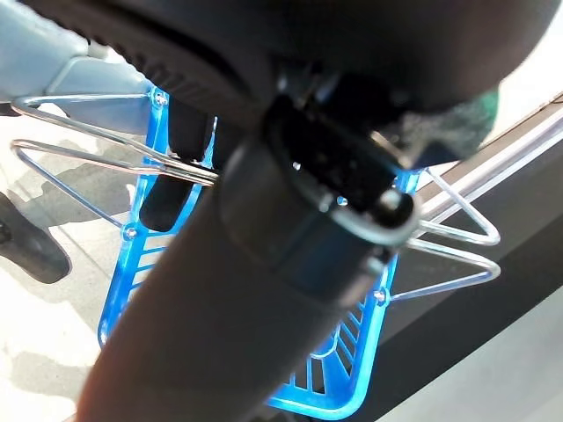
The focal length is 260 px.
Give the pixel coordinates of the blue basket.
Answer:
(352, 352)

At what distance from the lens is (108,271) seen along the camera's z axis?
1.443ft

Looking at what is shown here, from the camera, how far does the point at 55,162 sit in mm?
396

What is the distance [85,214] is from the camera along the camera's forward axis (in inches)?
16.45

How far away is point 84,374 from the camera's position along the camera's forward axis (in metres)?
0.473

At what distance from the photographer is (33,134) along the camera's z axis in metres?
0.381
